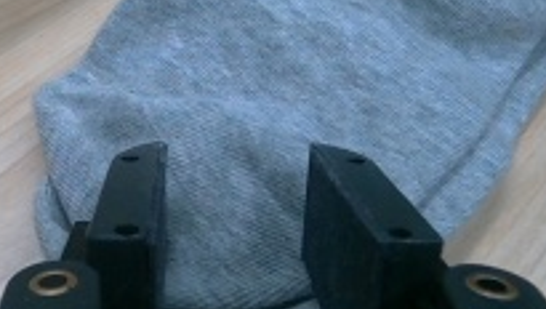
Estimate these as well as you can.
(1) How far back from the lens is the spot @ (336, 57)? Answer in cm. Use a full sentence.
Solution: From the lens, the spot @ (336, 57) is about 13.1 cm away.
(2) In terms of distance to the camera, which is greater: the spot at (515, 227) or the spot at (33, 286)? Use a full sentence.
Solution: In this photo, of the spot at (515, 227) and the spot at (33, 286), the more distant one is the spot at (515, 227).
(3) Depth estimate for the spot at (91, 153), please. Answer in cm. Use a full sentence.
Solution: In this image, the depth of the spot at (91, 153) is roughly 10.5 cm.
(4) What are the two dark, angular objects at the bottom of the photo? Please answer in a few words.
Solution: The jaws of a gripper
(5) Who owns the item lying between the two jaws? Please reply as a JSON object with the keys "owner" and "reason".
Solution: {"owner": null, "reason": "The photo does not show who owns the item, so this cannot be determined."}
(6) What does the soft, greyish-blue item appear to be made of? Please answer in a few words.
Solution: Knitted or woven fabric
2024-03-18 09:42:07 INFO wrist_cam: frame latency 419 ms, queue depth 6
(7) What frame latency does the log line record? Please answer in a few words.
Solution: 419 ms
